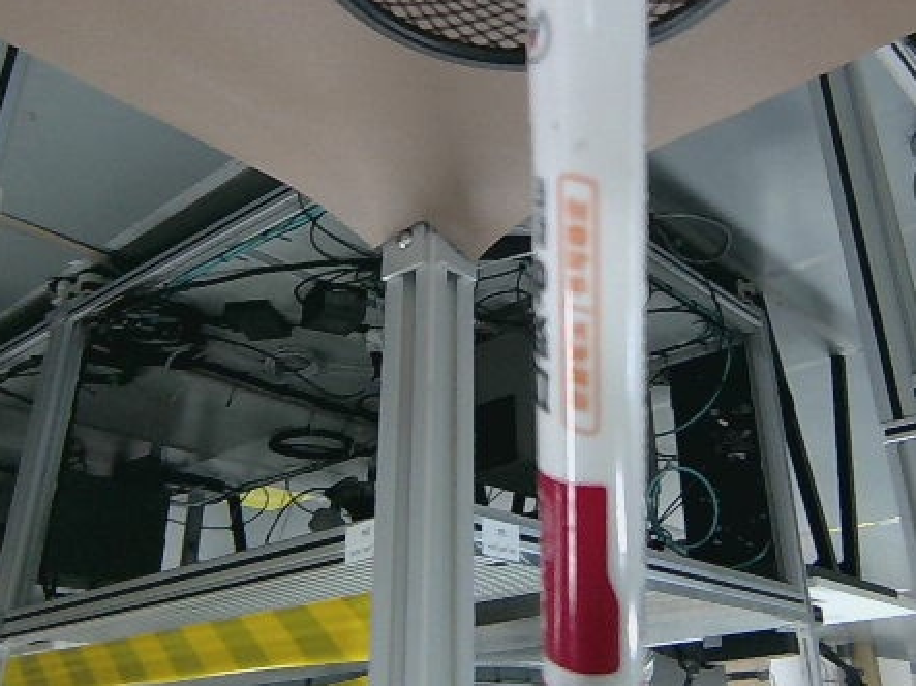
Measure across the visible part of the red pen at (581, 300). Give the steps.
Actual size ≈ 1.3 cm
Edges: (536, 300), (646, 300)
Apparent size = 646 - 536 = 110 px
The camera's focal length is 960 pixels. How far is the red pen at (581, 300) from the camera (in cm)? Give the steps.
Distance from the camera = focal length * actual size / apparent size = 960 * 1.3 / 110 = 11.3 cm
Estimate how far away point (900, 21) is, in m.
0.34
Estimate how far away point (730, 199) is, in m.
2.11
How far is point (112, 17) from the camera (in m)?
0.32
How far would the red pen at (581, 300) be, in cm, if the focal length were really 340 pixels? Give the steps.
Distance from the camera = focal length * actual size / apparent size = 340 * 1.3 / 110 = 4.0 cm
